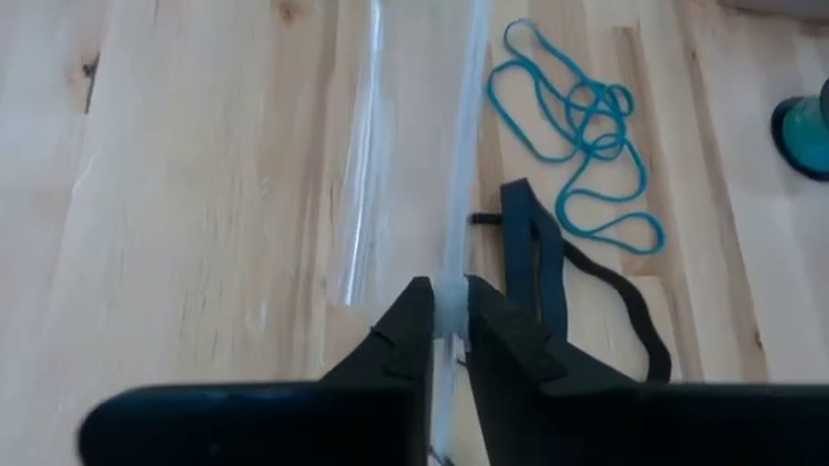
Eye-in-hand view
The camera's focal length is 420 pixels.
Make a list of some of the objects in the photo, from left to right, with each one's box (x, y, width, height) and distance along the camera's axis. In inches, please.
1. clear plastic tube: [330, 0, 60, 305]; 9.8 in
2. black cord: [469, 214, 203, 169]; 9.7 in
3. black elastic strap: [470, 179, 202, 203]; 9.3 in
4. teal string: [487, 19, 179, 236]; 10.9 in
5. teal and black object: [772, 80, 57, 101]; 11.4 in

